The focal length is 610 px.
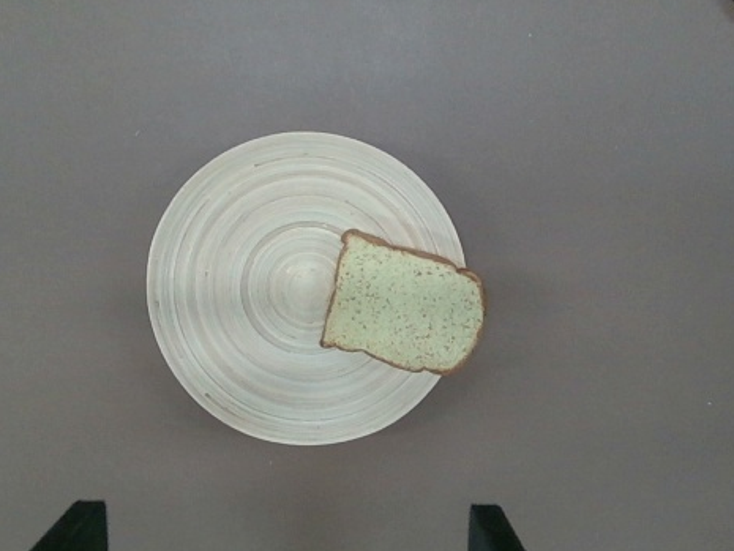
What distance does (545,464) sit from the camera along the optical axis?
653 millimetres

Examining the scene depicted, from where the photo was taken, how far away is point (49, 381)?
0.612 m

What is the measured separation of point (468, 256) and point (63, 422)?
1.484 ft

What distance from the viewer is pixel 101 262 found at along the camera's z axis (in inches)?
23.22

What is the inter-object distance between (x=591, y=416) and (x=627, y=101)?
0.312 metres

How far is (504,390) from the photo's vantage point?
634 millimetres

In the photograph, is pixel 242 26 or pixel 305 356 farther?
pixel 305 356

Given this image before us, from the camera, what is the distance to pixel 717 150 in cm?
58.8

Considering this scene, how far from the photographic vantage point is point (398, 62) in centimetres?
56.0

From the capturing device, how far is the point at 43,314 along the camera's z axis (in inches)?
23.52

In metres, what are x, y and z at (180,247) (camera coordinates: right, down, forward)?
(-0.173, -0.026, 0.559)

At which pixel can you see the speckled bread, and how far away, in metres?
(404, 308), 0.562 metres

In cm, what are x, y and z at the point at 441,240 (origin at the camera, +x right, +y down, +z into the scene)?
(6.6, -3.1, 56.0)

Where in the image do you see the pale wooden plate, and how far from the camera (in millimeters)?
(254,296), 591 millimeters

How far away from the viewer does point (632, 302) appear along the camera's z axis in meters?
0.617

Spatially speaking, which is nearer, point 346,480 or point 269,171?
point 269,171

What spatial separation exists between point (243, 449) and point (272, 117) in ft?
1.119

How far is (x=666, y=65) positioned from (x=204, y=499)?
62.7 centimetres

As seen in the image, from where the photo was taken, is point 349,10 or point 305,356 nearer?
point 349,10
